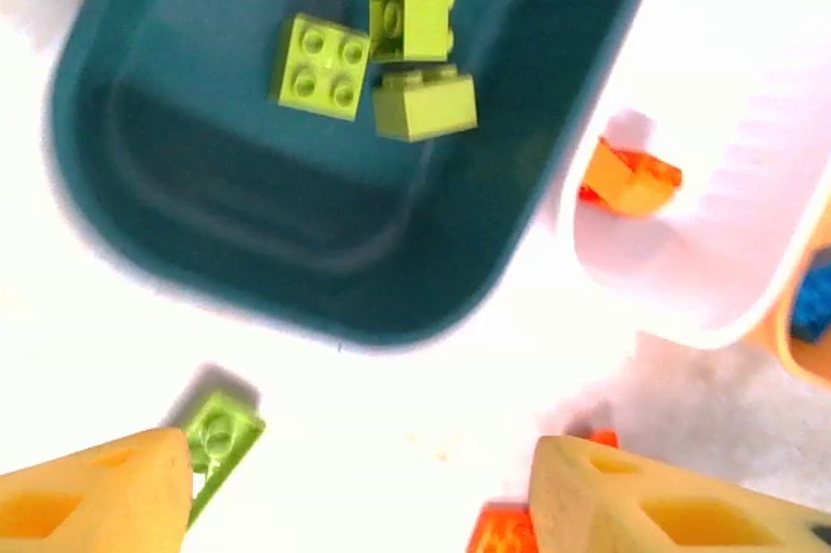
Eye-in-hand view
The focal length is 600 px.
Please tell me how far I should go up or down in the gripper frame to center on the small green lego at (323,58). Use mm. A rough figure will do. up: 37
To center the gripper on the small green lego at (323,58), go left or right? left
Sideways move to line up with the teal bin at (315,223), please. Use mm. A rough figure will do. left: 20
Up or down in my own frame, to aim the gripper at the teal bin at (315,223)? down
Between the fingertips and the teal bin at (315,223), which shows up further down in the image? the fingertips
